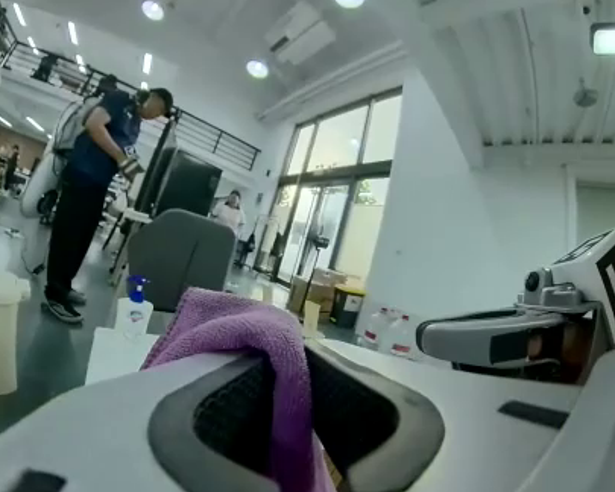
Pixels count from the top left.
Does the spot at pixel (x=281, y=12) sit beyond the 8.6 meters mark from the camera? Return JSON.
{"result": false}
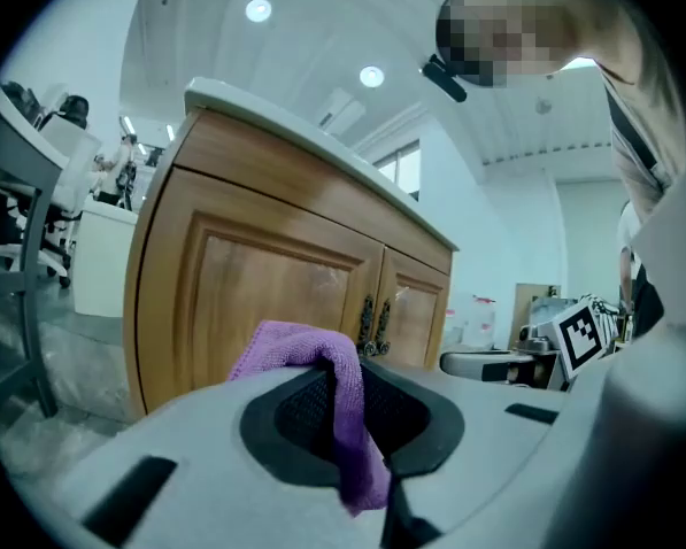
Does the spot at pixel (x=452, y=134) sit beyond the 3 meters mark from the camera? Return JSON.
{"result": false}
